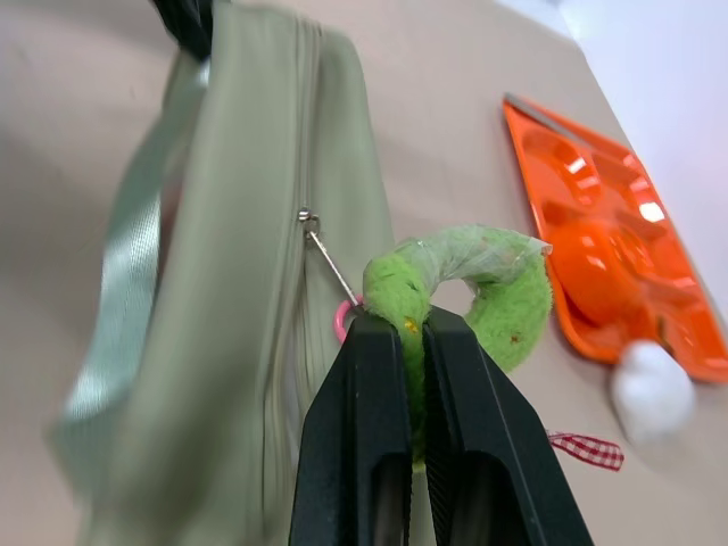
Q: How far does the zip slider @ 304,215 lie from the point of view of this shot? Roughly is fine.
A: About 16 centimetres
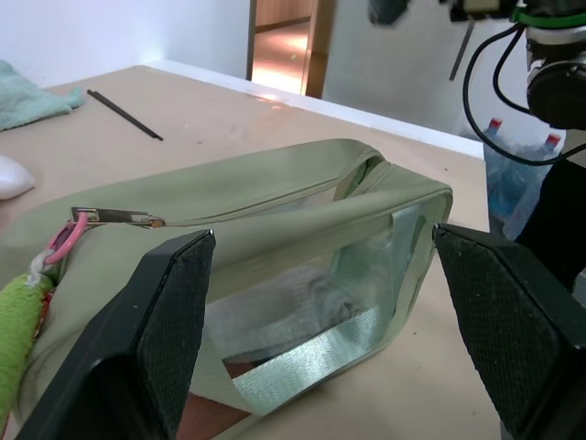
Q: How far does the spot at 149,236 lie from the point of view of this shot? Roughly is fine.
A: About 16 centimetres
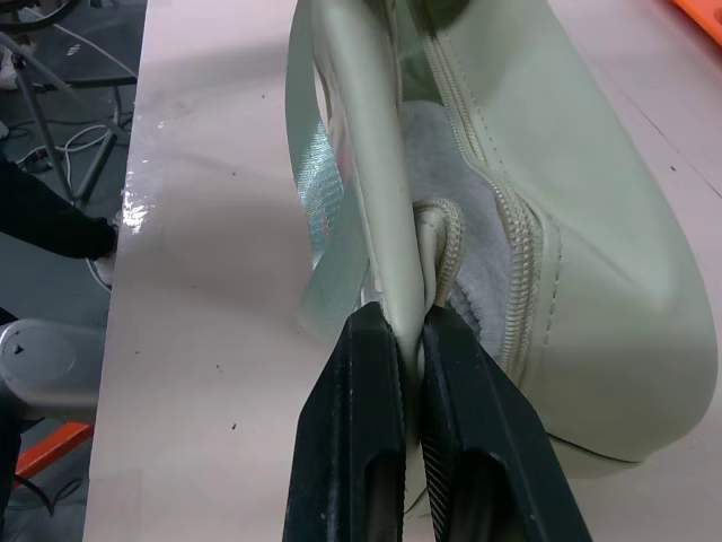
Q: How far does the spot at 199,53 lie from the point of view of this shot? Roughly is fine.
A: About 40 centimetres
